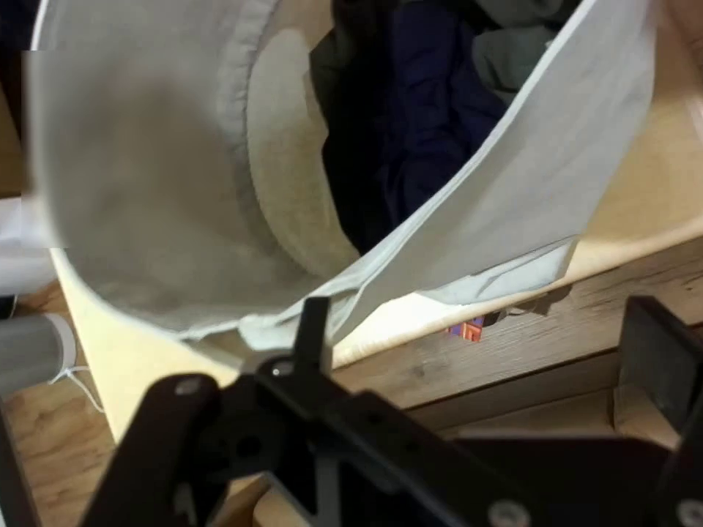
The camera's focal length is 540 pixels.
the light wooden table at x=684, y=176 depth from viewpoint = 51 cm
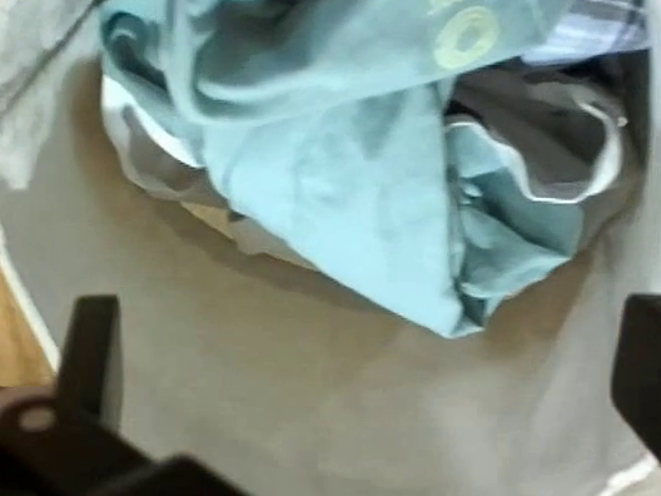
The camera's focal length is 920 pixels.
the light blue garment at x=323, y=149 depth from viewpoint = 40 cm
